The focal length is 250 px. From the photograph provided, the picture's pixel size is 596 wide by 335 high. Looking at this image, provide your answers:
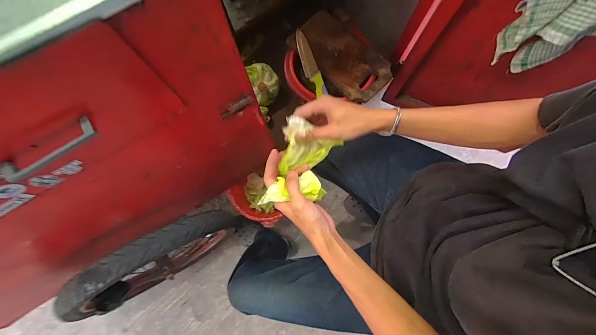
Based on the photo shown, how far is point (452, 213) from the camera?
1.354ft

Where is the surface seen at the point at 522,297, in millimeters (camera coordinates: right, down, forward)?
(201, 117, 227)

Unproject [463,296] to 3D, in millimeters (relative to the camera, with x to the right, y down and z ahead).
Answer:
(214, 168, 328)

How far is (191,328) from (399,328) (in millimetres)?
1004

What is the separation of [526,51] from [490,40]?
4.08 inches

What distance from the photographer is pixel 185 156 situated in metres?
0.522

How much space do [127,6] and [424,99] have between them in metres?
0.830

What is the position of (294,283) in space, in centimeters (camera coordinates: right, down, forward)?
(-0.7, 23.4, 51.2)

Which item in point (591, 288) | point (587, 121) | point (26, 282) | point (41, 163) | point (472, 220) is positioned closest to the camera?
point (591, 288)

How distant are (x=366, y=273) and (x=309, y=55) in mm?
561

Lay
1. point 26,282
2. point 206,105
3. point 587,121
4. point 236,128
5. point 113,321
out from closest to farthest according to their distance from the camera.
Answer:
point 587,121 → point 206,105 → point 236,128 → point 26,282 → point 113,321

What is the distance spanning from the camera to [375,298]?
1.157 feet

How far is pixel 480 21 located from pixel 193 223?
0.831 m

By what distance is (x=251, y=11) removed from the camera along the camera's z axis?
3.009 feet

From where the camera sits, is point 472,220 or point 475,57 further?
point 475,57

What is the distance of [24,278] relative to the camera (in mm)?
576

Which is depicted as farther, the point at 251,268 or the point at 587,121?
the point at 251,268

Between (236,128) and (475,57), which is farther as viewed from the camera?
(475,57)

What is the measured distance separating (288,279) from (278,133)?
20.39 inches

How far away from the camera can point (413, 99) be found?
0.846m

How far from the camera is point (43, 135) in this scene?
29.4 cm

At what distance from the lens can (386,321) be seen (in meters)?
0.337

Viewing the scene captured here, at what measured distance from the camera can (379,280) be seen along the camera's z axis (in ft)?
1.248
